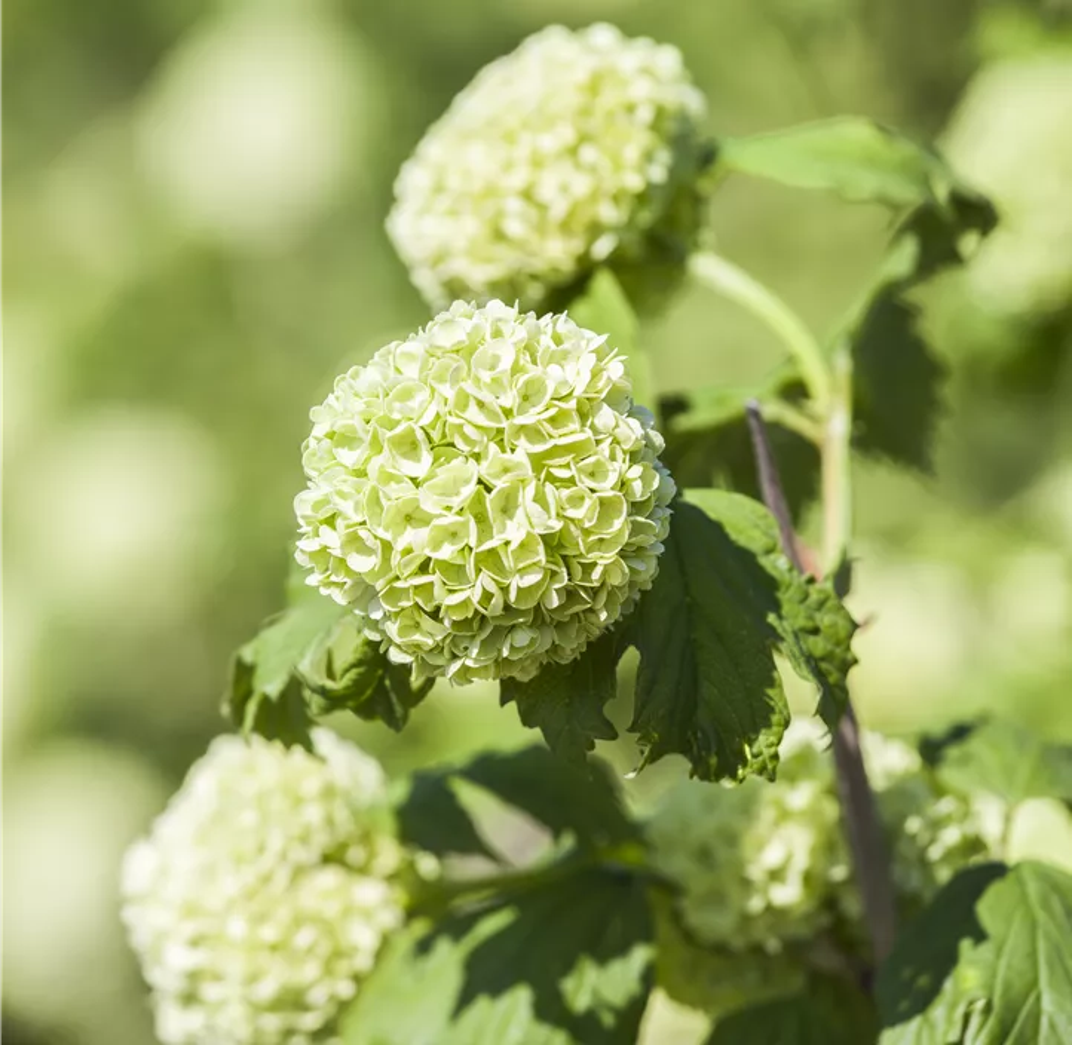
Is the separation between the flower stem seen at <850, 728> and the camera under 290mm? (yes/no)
no
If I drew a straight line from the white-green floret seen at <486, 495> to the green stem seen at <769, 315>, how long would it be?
about 147mm
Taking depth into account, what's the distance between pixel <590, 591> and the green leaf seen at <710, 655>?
about 32mm
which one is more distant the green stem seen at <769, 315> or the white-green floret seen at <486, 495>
the green stem
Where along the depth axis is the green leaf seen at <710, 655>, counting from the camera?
about 408mm
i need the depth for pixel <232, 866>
about 503mm
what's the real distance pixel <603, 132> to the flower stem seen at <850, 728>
about 137mm
